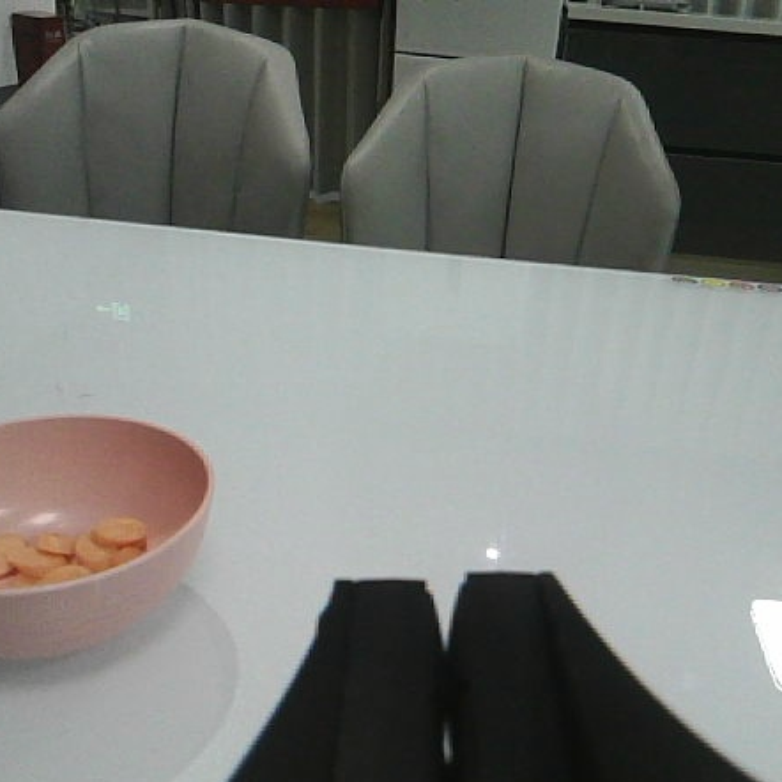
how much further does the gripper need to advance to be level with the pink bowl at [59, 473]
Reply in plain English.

0.276 meters in the pointing direction.

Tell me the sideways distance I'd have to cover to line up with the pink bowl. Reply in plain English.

From here, 0.177 meters left.

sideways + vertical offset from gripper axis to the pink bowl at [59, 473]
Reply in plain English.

The gripper should go 0.177 meters left and 0.104 meters down.

